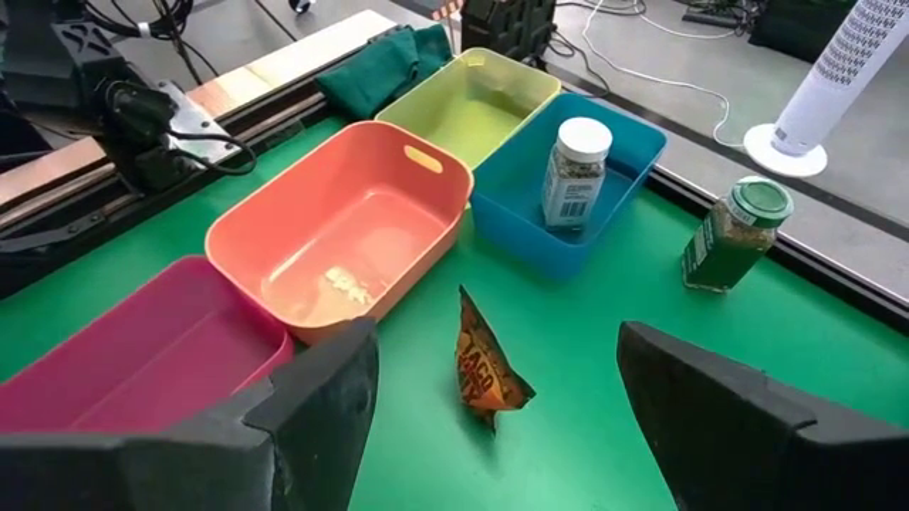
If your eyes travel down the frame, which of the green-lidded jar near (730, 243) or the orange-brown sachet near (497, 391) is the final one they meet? The orange-brown sachet
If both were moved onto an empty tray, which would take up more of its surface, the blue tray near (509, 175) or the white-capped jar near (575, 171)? The blue tray
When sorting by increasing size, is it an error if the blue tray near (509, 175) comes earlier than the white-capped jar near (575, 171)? Yes
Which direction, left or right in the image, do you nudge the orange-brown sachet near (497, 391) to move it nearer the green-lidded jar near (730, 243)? Right
